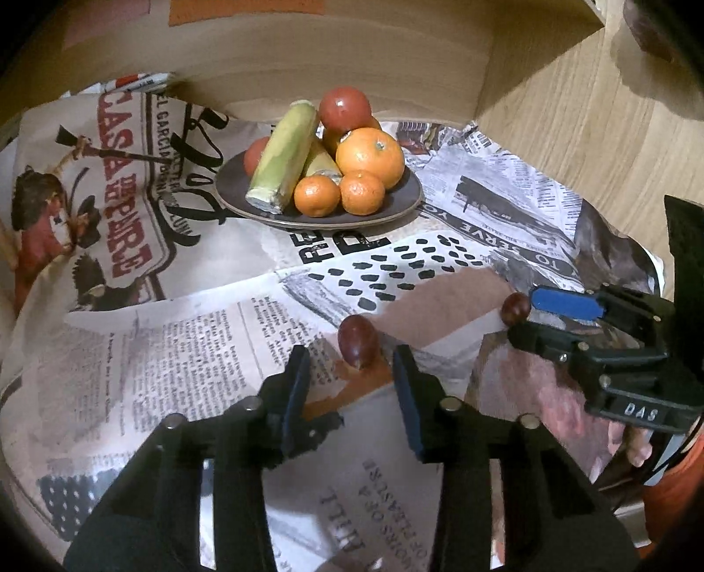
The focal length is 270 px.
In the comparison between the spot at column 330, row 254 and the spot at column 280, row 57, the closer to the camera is the spot at column 330, row 254.
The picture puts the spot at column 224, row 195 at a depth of 19 cm.
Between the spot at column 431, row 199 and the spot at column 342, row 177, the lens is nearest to the spot at column 342, row 177.
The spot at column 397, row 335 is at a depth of 15 cm.
